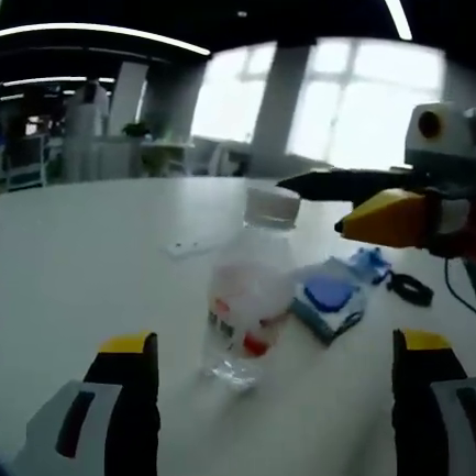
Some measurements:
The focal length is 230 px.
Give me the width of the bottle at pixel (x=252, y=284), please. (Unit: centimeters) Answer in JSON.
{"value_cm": 5.3}
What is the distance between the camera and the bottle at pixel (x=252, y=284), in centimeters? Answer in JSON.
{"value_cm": 13.5}
